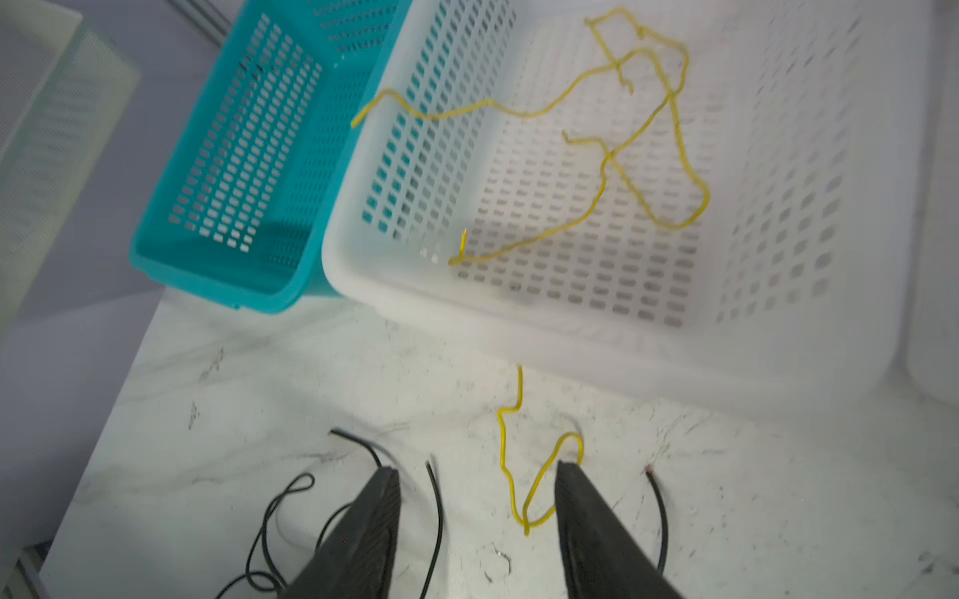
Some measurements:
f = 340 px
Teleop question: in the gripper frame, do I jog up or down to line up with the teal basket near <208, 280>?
down
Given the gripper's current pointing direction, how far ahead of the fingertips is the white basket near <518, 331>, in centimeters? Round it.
7 cm
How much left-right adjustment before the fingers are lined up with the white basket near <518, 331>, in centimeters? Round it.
right: 2 cm
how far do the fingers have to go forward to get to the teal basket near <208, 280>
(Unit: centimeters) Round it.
17 cm
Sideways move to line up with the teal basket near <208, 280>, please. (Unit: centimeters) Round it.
left: 20 cm
